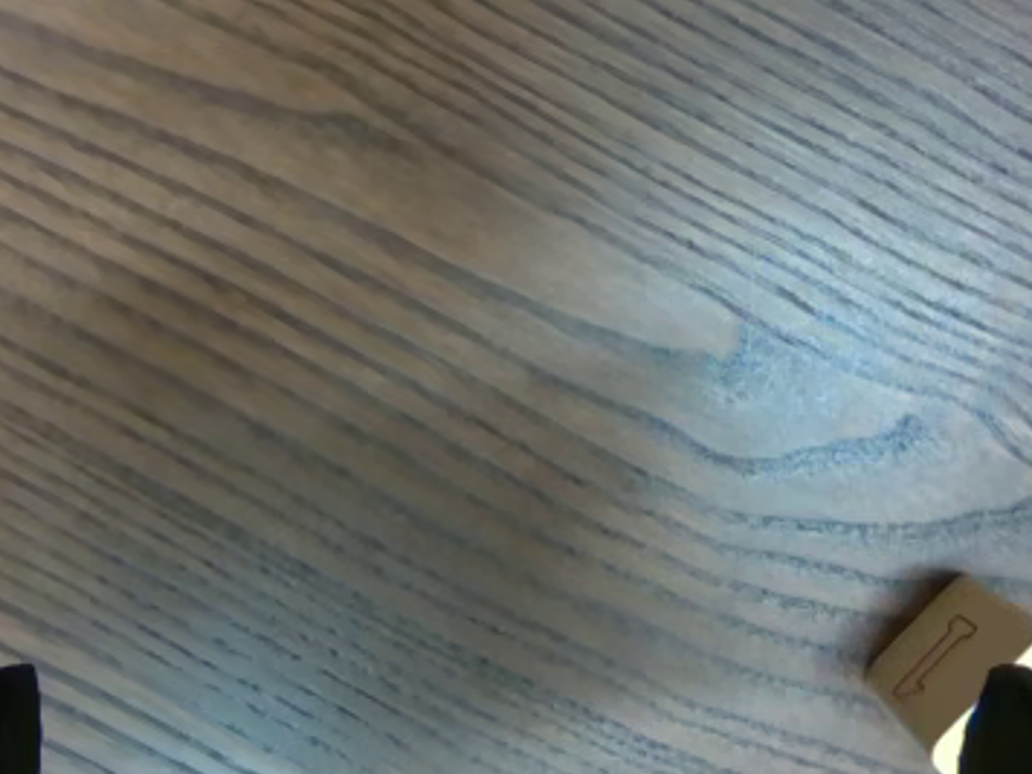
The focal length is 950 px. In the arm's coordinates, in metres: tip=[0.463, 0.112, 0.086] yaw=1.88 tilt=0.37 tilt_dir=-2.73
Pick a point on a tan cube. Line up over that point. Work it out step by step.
Tan cube: at (972, 633)
Where the gripper would land: (477, 523)
Offset right in the picture ≈ 0.088 m
Offset up in the picture ≈ -0.014 m
Picture right, in the arm's axes = (cos(yaw), sin(yaw)) = (cos(1.88), sin(1.88)) = (-0.304, 0.953)
Picture up, in the arm's axes = (-sin(yaw), cos(yaw)) = (-0.953, -0.304)
Move = offset right × picture right + offset up × picture up = 0.088 × (-0.304, 0.953) + (-0.014) × (-0.953, -0.304) = (-0.013, 0.088) m
Target = tip + move = (0.463, 0.112) + (-0.013, 0.088) = (0.450, 0.200) m
Distance to move = √((-0.013)² + 0.088²) = 0.089 m
Lined up before moving (within 0.02 m)? 0.089 ≥ 0.02, so no
